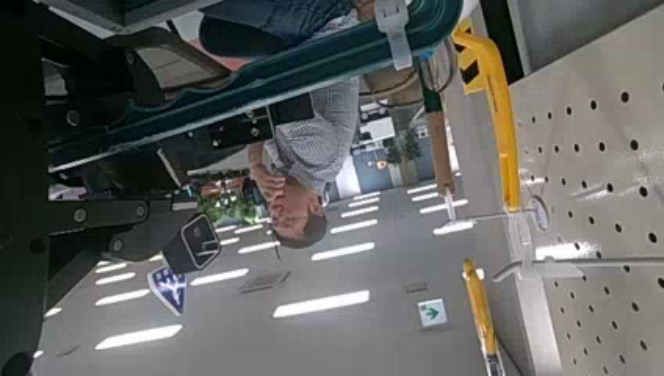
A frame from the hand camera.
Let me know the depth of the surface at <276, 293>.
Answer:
approximately 4.52 metres
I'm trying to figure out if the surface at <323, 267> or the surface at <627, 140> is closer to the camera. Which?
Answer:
the surface at <627, 140>
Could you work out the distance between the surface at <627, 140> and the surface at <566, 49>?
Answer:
approximately 0.13 metres
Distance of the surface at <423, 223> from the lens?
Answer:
approximately 5.25 metres
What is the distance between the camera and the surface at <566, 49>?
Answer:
approximately 0.29 metres
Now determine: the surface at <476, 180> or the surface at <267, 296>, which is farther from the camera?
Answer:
the surface at <267, 296>
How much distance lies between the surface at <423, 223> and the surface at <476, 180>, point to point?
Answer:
approximately 3.03 metres
